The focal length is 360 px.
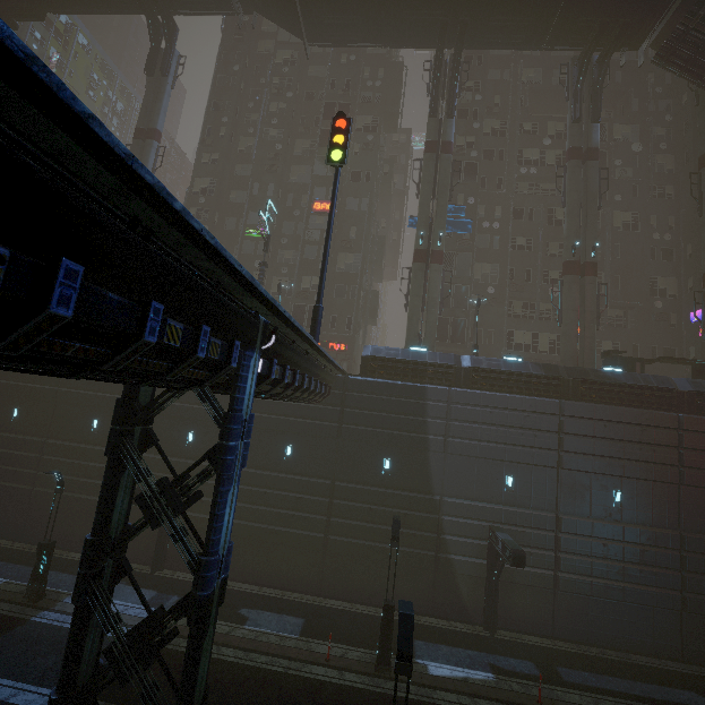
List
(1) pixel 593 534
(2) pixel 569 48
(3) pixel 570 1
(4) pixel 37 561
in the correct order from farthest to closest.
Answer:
(2) pixel 569 48
(3) pixel 570 1
(1) pixel 593 534
(4) pixel 37 561

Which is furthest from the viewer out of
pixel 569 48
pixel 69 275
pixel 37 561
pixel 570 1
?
pixel 569 48

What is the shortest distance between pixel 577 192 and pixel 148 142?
3432cm

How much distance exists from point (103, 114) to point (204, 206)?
44726 millimetres

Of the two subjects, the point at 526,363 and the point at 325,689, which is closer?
the point at 325,689

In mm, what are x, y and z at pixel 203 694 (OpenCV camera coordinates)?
(-3212, 7349, 7876)

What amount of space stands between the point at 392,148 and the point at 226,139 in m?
20.7

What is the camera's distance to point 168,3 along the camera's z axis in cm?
2986

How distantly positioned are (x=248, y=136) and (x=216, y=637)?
1635 inches

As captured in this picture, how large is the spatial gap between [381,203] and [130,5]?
27.9m

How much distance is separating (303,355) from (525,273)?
27447mm

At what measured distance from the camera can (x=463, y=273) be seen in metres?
31.7

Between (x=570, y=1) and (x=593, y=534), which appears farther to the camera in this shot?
(x=570, y=1)

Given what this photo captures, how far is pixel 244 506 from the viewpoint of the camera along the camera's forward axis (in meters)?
20.5

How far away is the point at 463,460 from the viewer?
20104 mm

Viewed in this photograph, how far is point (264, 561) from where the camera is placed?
20.2 metres

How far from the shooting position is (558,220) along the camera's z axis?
109 ft

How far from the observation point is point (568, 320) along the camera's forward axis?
2484cm

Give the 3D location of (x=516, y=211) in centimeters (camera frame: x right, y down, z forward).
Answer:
(1537, -1325, 3374)

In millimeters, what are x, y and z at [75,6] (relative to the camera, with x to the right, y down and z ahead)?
(-23959, -29930, 31007)

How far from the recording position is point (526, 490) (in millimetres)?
19568

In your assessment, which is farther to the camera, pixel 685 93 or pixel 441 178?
pixel 685 93

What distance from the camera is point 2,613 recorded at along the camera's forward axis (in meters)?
15.2
